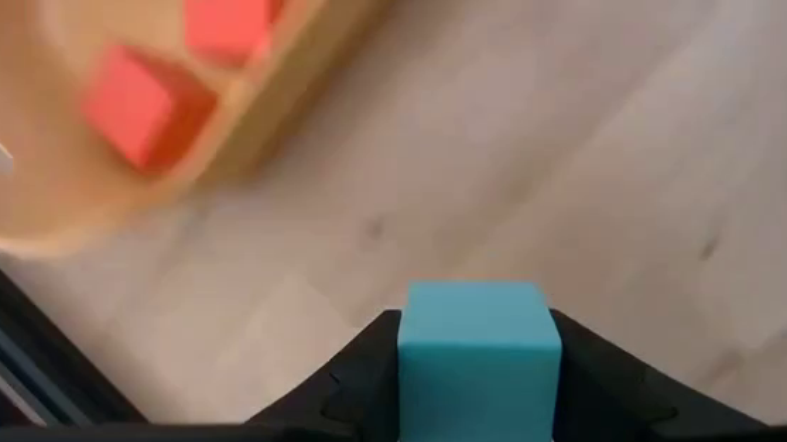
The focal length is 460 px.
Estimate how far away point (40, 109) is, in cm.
16.4
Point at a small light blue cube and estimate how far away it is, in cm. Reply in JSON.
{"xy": [478, 333], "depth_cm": 8.7}
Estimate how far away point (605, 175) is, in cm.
15.9
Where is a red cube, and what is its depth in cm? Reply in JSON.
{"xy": [147, 100], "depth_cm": 15.4}
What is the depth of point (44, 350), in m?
0.208
